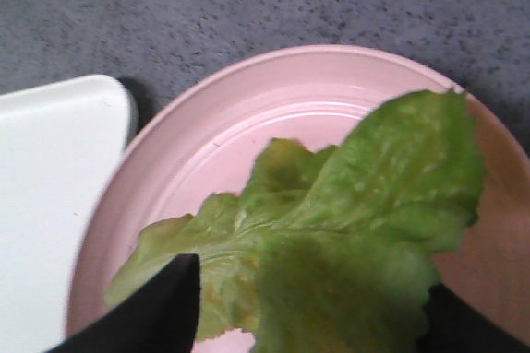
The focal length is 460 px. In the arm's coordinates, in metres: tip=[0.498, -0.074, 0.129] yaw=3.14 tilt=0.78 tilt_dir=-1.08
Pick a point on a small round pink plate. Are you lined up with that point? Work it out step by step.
Small round pink plate: at (307, 94)
Spot straight below the gripper: (295, 289)
Error right in the picture ≈ -0.019 m, ignoring height (the point only appears right of the landing spot because of the viewpoint)
Error up in the picture ≈ 0.086 m
Picture right, in the arm's axes = (cos(yaw), sin(yaw)) = (cos(3.14), sin(3.14)) = (-1.000, 0.002)
Picture up, in the arm's axes = (-sin(yaw), cos(yaw)) = (-0.002, -1.000)
Move = error right * picture right + error up * picture up = -0.019 * (-1.000, 0.002) + 0.086 * (-0.002, -1.000) = (0.019, -0.086) m
Goal = tip + move = (0.498, -0.074) + (0.019, -0.086) = (0.517, -0.160) m
Distance to move = sqrt(0.019^2 + (-0.086)^2) = 0.088 m
Lined up (within 0.02 m)? 0.088 >= 0.02, so no
